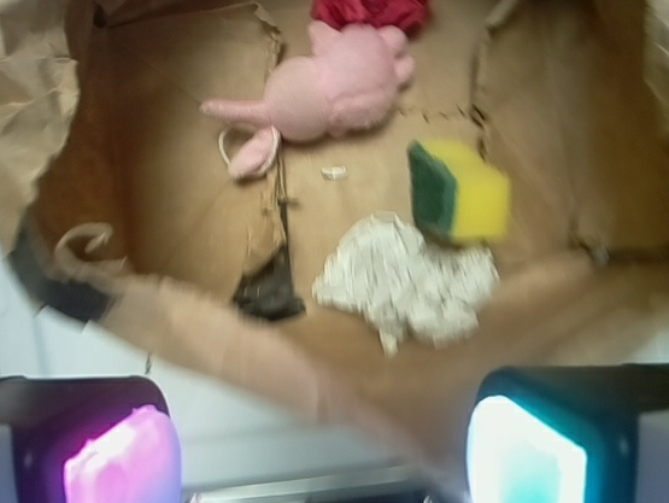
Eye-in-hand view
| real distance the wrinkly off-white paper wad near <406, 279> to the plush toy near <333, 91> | 0.088 m |
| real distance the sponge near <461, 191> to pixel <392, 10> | 0.101 m |
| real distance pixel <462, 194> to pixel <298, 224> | 0.084 m |
